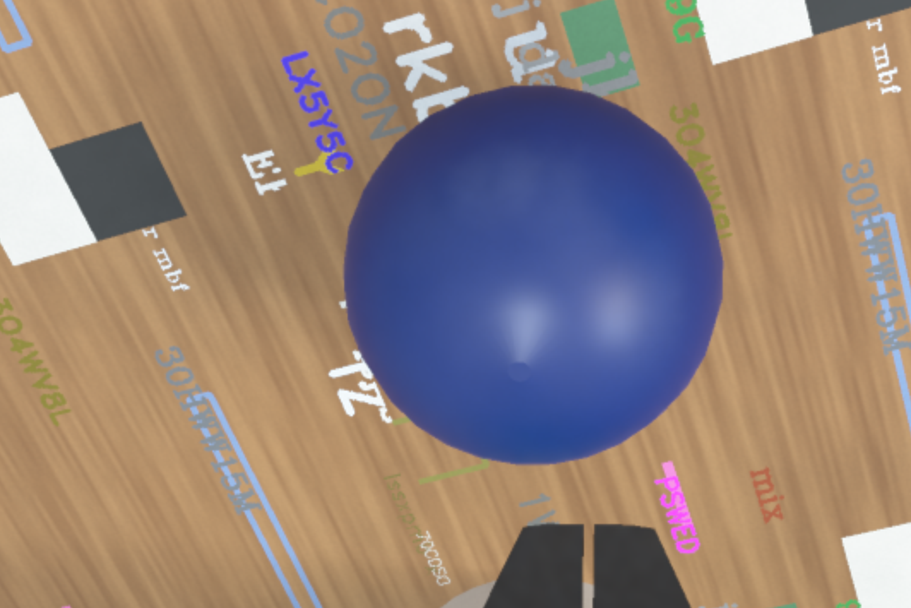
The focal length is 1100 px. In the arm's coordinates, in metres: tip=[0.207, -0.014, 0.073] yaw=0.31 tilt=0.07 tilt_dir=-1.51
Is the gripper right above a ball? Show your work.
Ball: at (533, 274)
Going straight down, the gripper lands at: (601, 212)
Error right in the image ~ -0.010 m
Error up in the image ~ -0.007 m
Image right, in the arm's axes = (cos(yaw), sin(yaw)) = (cos(0.31), sin(0.31)) = (0.952, 0.305)
Image up, in the arm's axes = (-sin(yaw), cos(yaw)) = (-0.305, 0.952)
Move = error right * image right + error up * image up = -0.010 * (0.952, 0.305) + (-0.007) * (-0.305, 0.952) = (-0.007, -0.010) m
Target = tip + move = (0.207, -0.014) + (-0.007, -0.010) = (0.200, -0.024) m
Length of the move = sqrt((-0.007)**2 + (-0.010)**2) = 0.012 m
Lined up (within 0.02 m)? 0.012 < 0.02, so yes
